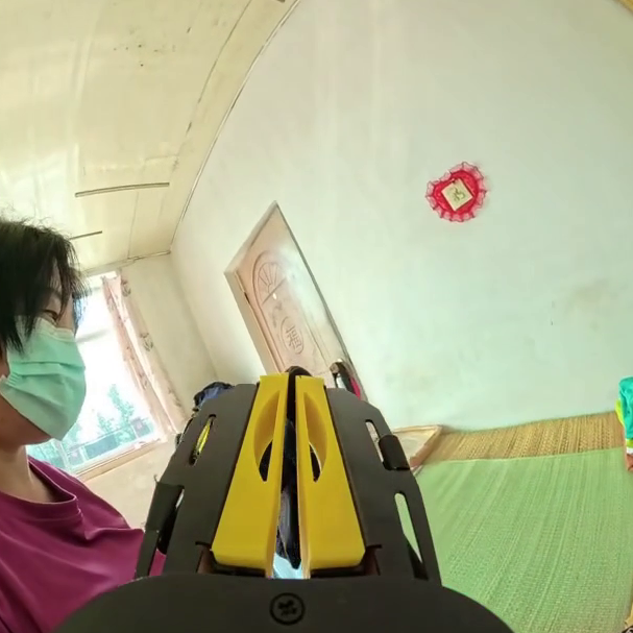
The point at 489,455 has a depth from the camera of one hundred one centimetres.
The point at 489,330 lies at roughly one hundred eighteen centimetres from the camera.
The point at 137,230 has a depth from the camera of two hundred ninety-three centimetres.
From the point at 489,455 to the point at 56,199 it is three hundred fifty-two centimetres.
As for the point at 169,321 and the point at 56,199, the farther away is the point at 169,321.
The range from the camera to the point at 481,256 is one hundred sixteen centimetres.
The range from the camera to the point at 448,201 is one hundred twenty-one centimetres.
